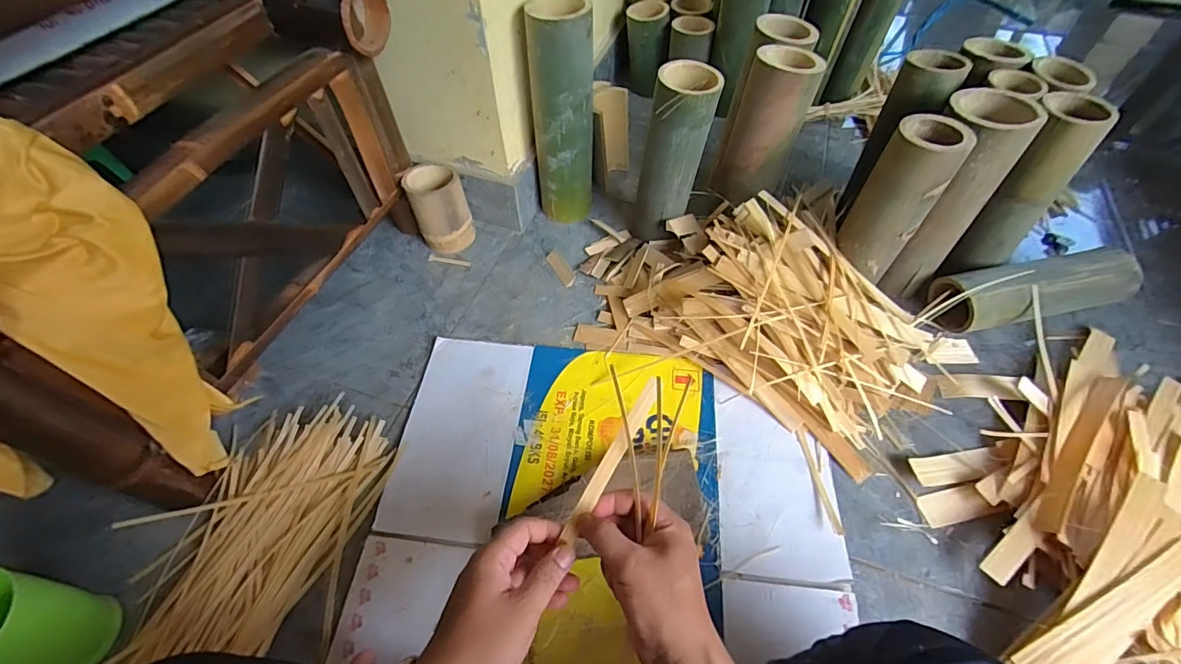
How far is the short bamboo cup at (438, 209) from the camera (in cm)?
81.7
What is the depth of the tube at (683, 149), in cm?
73.5
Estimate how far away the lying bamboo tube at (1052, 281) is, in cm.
72.9
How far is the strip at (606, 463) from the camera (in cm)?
41.7
